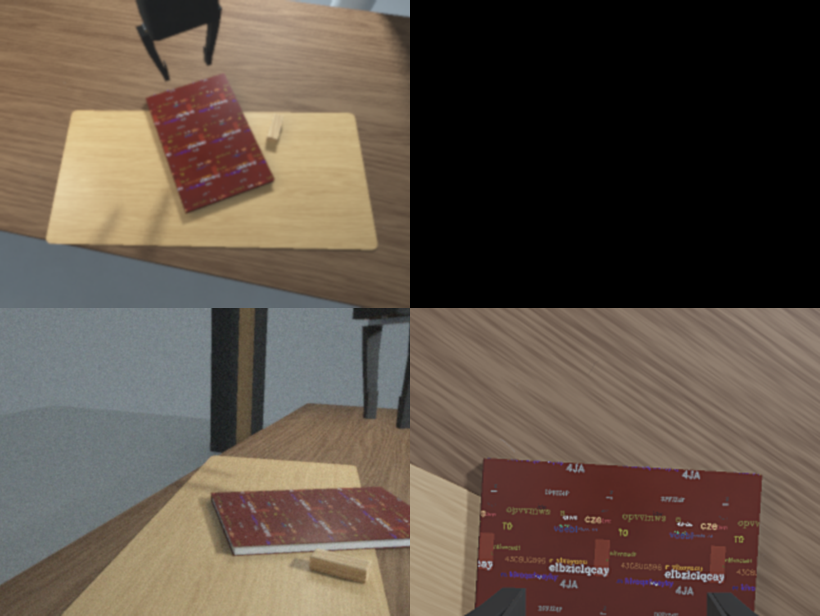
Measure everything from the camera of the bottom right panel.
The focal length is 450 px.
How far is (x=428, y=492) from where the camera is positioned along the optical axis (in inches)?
9.72

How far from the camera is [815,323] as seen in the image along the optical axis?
0.25 meters

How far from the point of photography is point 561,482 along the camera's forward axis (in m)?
0.24

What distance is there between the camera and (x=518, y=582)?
0.785 feet

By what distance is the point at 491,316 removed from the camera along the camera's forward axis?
24.7cm

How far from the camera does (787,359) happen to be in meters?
0.25
